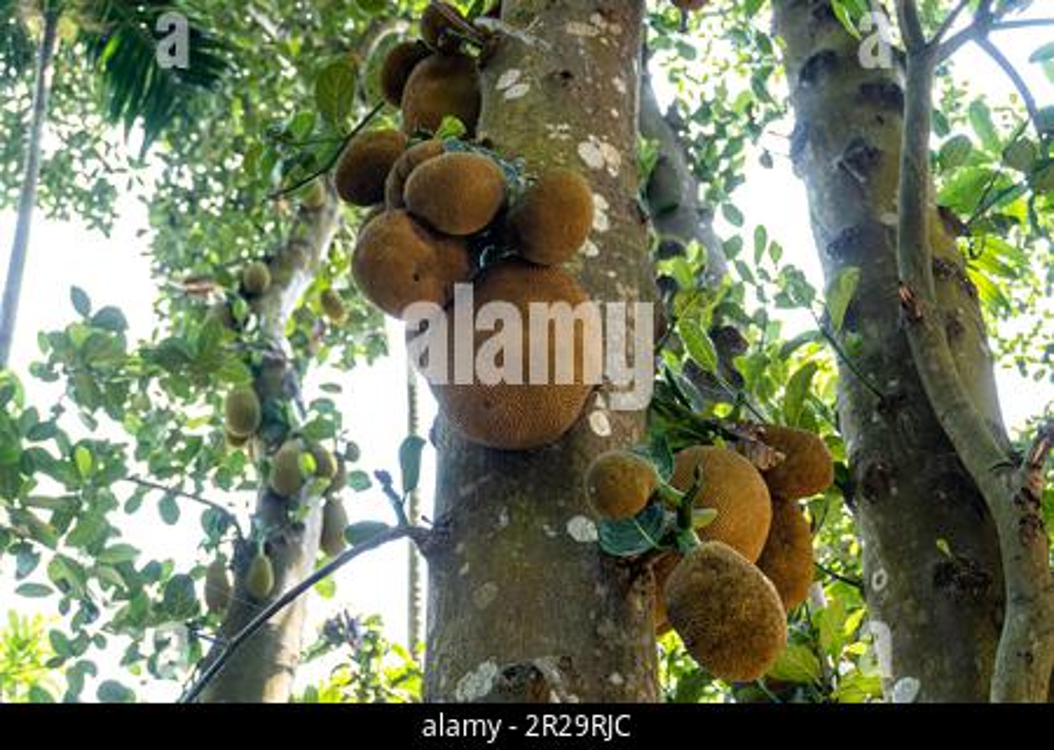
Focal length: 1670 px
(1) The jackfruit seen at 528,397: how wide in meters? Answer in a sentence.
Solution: The width of the jackfruit seen at 528,397 is 0.33 m.
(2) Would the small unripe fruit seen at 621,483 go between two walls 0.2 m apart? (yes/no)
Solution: yes
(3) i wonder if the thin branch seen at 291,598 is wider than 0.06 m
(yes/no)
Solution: no
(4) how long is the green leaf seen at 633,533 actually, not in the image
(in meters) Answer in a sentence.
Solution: Measured along its longest side, the green leaf seen at 633,533 is about 0.11 m.
